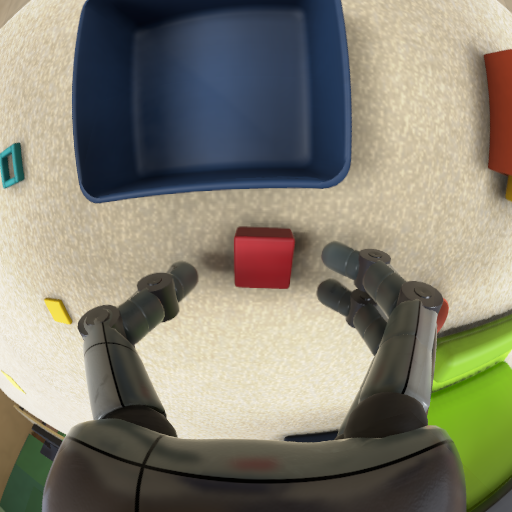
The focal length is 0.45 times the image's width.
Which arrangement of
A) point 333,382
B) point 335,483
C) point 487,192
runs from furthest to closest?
1. point 333,382
2. point 487,192
3. point 335,483

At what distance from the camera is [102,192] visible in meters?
0.080

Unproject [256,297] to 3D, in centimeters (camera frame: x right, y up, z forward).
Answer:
(0.0, -2.8, 15.5)

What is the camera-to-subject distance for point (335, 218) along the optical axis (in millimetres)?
129

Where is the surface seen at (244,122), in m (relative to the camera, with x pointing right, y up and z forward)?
(-0.006, 0.069, 0.104)

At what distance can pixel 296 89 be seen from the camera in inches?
3.76

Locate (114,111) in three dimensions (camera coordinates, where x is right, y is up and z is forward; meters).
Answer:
(-0.070, 0.072, 0.083)

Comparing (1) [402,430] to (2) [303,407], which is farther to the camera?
(2) [303,407]

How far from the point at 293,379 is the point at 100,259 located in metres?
0.201

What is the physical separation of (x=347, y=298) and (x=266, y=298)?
6.1cm

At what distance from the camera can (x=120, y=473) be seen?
0.019 m

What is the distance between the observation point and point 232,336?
0.173 m

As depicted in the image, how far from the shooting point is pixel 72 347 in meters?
0.201

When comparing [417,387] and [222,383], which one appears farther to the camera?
[222,383]

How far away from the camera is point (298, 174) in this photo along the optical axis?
0.284 feet

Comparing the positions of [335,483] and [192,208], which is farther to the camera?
[192,208]

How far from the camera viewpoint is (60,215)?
0.129m

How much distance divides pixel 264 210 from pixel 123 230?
0.094 metres

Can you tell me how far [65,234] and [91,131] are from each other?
11.0 centimetres

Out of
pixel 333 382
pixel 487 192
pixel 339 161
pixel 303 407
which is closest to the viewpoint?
pixel 339 161

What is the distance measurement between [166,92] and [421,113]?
0.151m

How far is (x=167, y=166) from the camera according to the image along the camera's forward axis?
0.115 meters

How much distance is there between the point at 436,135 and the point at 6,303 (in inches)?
19.88
